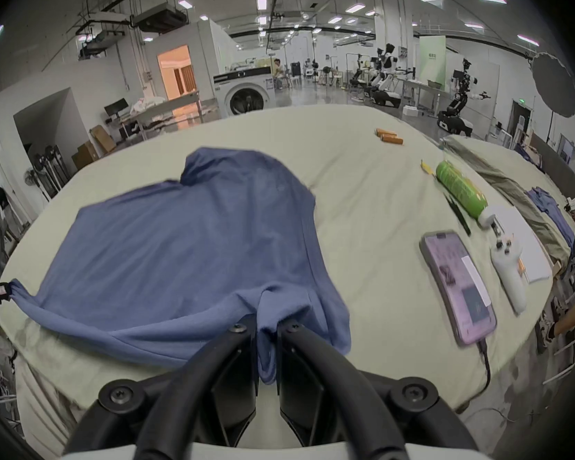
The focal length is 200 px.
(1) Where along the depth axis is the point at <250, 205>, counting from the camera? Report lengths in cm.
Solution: 33 cm
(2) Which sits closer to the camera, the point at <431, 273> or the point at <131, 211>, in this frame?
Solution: The point at <431, 273>
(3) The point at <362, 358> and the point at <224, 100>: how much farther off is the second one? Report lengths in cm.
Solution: 146 cm
